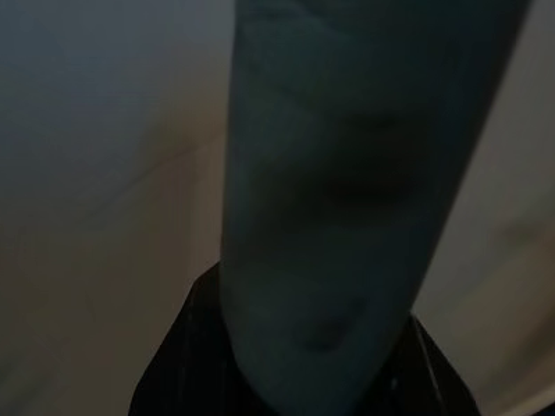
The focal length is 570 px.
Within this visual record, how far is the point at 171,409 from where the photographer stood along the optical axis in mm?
63

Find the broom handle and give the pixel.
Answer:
(362, 198)

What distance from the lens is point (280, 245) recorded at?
0.196 feet

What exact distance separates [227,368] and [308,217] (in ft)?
0.07

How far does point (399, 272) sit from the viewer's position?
6.2 cm

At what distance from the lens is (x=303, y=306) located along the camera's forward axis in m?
0.06

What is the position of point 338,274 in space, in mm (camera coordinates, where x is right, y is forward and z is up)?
(6, 60, -7)

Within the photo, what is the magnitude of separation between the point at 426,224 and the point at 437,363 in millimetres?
22

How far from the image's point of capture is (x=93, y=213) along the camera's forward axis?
151 millimetres

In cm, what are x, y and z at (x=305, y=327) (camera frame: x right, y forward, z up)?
(0.3, 6.4, -1.3)

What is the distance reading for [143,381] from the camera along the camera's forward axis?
68 mm

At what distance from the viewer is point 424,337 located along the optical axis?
74 millimetres

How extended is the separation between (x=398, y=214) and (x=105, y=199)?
109 mm

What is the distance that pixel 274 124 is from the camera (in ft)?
0.18
